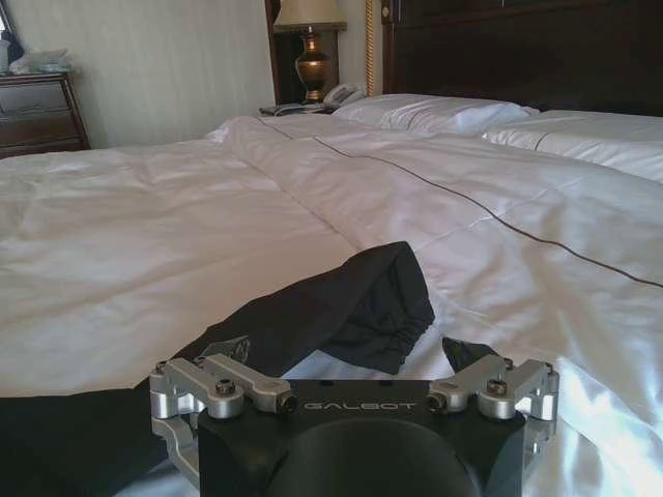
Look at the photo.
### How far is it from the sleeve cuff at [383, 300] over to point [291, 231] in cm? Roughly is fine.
around 32 centimeters

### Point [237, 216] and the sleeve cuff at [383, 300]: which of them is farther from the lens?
point [237, 216]

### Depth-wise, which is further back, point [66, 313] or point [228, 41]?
point [228, 41]

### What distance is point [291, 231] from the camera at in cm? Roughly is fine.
around 71 centimeters

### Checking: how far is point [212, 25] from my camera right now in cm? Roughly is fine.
around 328 centimeters

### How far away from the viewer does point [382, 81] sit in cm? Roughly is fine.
around 225 centimeters

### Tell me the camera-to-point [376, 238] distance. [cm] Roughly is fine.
around 59 centimeters

